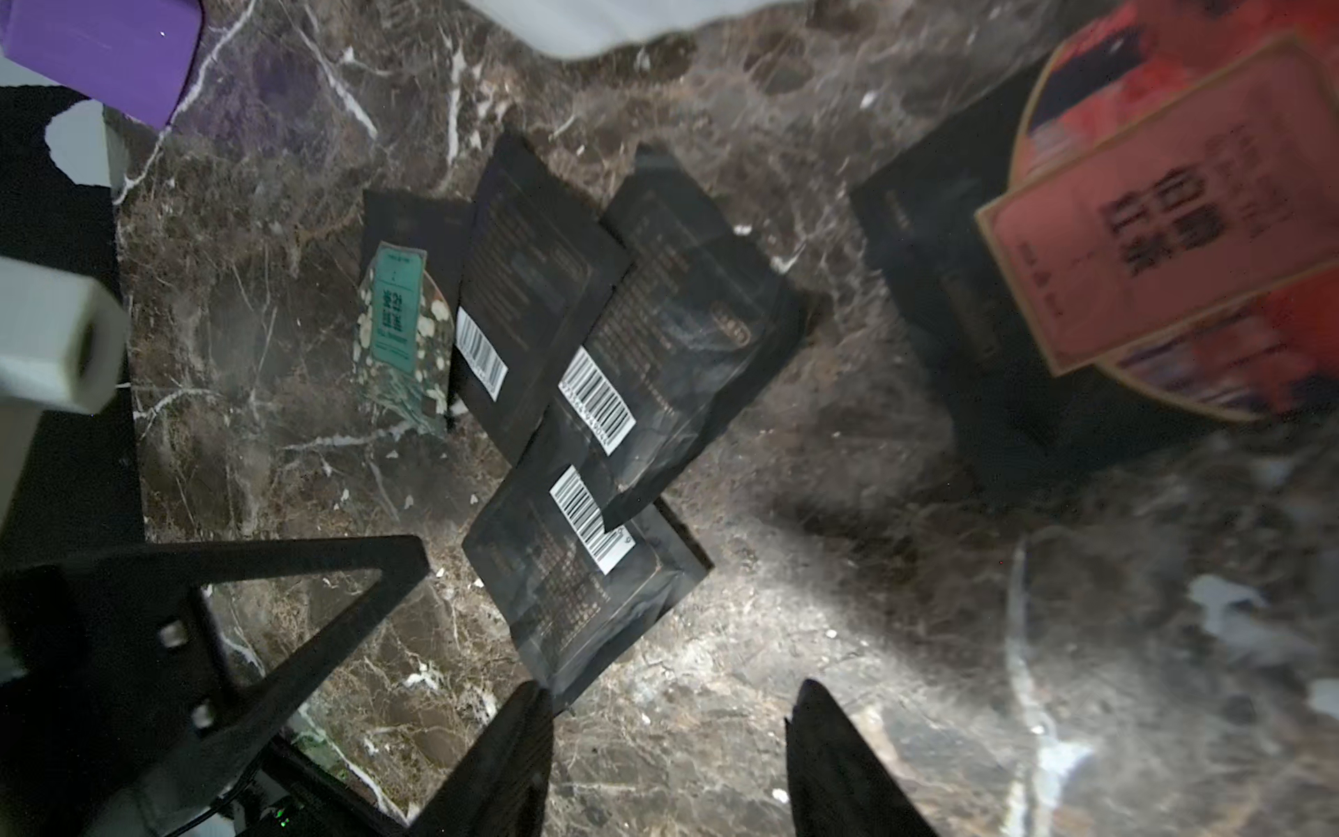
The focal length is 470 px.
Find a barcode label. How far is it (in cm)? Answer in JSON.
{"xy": [607, 545], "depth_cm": 16.6}
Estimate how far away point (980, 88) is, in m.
0.11
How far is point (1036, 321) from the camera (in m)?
0.10
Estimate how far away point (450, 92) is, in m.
0.19
